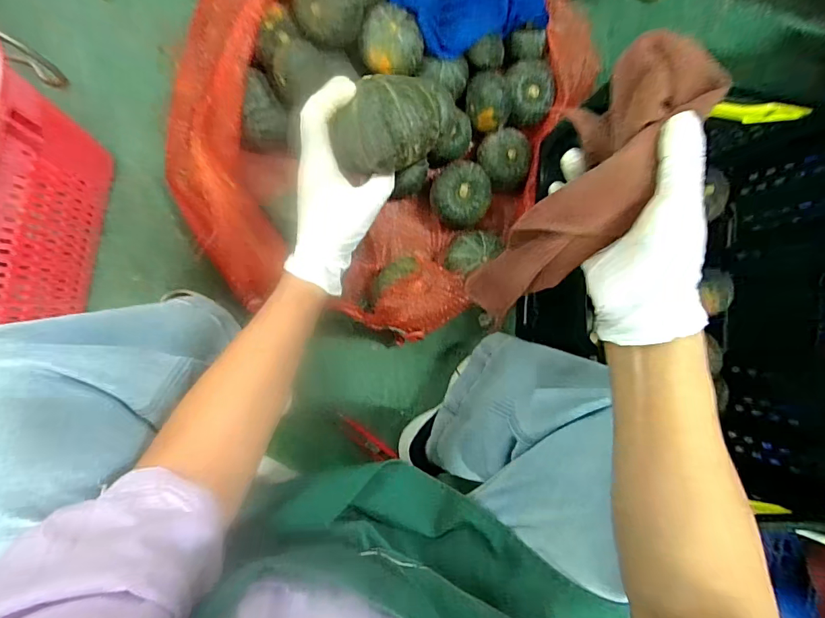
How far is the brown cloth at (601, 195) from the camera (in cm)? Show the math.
Endpoints: (693, 39), (493, 316)
Physical size: about 24.0 cm
Size in pixels = sqrt((693 - 493)^2 + (316 - 39)^2) = 342 px
Focal length: about 430 px
Distance = focal length * physical size / size in pixels = 430 * 24.0 / 342 = 30.2 cm
